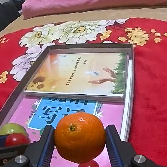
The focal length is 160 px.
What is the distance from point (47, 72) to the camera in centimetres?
36.4

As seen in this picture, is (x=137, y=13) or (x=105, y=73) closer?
(x=105, y=73)

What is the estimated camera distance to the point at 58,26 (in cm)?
54.1

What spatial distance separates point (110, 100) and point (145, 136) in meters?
0.091

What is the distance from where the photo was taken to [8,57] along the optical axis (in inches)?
18.30

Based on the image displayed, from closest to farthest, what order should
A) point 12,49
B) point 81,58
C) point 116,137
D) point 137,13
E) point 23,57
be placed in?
point 116,137 < point 81,58 < point 23,57 < point 12,49 < point 137,13

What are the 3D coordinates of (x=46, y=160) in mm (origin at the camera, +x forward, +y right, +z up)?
(86, -22, -47)

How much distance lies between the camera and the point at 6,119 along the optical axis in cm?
27.8

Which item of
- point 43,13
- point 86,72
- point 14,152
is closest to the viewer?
point 14,152

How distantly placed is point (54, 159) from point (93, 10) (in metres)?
0.648

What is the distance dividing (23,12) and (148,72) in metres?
0.784

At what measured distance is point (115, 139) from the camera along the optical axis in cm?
9.8

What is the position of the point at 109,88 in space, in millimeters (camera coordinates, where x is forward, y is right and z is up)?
(281, 47, -10)

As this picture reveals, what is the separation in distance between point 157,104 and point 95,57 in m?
0.185

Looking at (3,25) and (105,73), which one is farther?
(3,25)

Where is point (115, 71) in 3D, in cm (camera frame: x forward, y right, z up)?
(31.8, 6.7, 2.4)

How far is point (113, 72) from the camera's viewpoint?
320 millimetres

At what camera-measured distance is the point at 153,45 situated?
1.158ft

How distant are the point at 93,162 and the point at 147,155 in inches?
3.03

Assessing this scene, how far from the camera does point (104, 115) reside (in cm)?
25.6

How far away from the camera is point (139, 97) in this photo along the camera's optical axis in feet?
0.861

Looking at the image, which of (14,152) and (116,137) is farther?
(14,152)

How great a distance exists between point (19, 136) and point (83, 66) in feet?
0.751
